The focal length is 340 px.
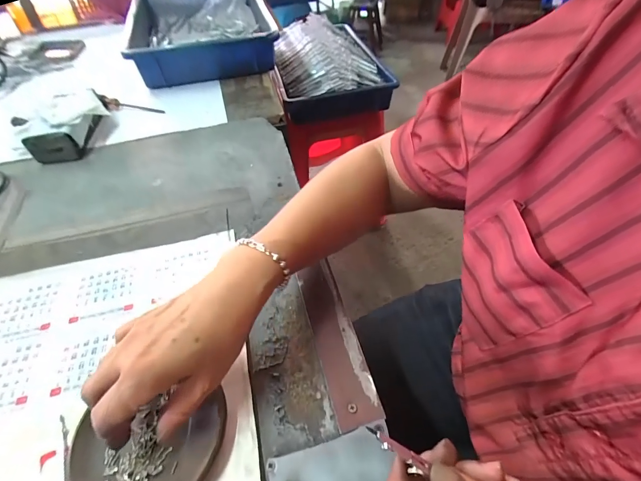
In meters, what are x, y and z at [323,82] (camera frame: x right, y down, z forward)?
(0.007, -0.381, 0.815)

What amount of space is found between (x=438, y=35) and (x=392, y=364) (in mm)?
2668

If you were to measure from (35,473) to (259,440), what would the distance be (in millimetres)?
172

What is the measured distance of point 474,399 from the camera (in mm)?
316

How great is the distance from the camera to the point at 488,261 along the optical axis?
26.3 cm

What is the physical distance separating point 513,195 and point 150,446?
12.86 inches

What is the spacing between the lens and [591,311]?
221 mm

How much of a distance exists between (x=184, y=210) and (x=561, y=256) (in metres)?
0.40

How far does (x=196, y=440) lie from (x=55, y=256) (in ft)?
0.96

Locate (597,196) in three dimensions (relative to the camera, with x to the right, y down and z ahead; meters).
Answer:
(0.162, -0.026, 0.196)

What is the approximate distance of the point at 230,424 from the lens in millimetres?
272

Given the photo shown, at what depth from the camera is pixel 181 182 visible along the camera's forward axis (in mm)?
488

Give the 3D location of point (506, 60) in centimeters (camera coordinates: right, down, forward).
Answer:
(12.3, -11.9, 22.3)

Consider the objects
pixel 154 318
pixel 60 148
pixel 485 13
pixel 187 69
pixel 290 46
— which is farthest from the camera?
pixel 485 13

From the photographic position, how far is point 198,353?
8.67 inches

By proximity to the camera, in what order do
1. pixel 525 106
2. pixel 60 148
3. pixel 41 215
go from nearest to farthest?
1. pixel 525 106
2. pixel 41 215
3. pixel 60 148

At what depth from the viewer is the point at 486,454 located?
0.30 m

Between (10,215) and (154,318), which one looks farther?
(10,215)

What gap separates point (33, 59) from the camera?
2.513 feet

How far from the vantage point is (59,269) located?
38.1cm

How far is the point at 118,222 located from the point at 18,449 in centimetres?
25.3

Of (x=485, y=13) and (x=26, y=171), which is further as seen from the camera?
(x=485, y=13)
